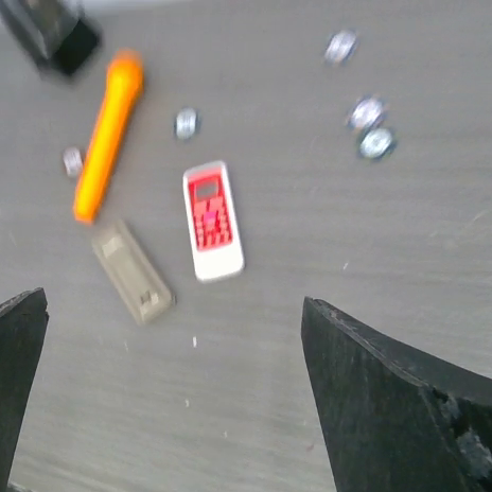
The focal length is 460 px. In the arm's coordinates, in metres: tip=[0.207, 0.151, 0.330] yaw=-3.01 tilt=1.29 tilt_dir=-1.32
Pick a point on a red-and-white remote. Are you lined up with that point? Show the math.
Red-and-white remote: at (216, 249)
Going straight down, the gripper lands at: (300, 396)
Gap right in the picture ≈ -0.071 m
Gap up in the picture ≈ 0.149 m
Picture right, in the arm's axes = (cos(yaw), sin(yaw)) = (cos(-3.01), sin(-3.01)) = (-0.991, -0.131)
Picture up, in the arm's axes = (-sin(yaw), cos(yaw)) = (0.131, -0.991)
Move = gap right * picture right + gap up * picture up = -0.071 * (-0.991, -0.131) + 0.149 * (0.131, -0.991) = (0.090, -0.138) m
Target = tip + move = (0.207, 0.151) + (0.090, -0.138) = (0.297, 0.013) m
Distance to move = sqrt(0.090^2 + (-0.138)^2) = 0.165 m
Lined up (within 0.02 m)? 0.165 >= 0.02, so no
